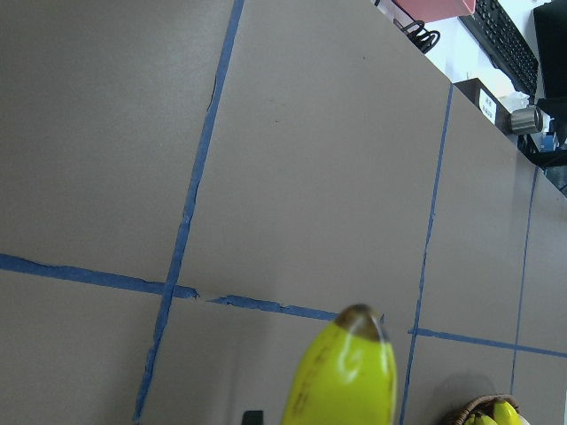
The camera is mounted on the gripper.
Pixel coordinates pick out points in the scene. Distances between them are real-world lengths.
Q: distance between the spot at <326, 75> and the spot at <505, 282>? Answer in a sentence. The actual distance between the spot at <326, 75> and the spot at <505, 282> is close to 23.4 inches.
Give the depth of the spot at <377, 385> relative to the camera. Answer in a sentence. Relative to the camera, the spot at <377, 385> sits at a depth of 10.7 inches.
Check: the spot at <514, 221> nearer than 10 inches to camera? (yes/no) No
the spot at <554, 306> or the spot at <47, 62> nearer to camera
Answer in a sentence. Looking at the spot at <554, 306> and the spot at <47, 62>, the camera sits closer to the spot at <47, 62>.
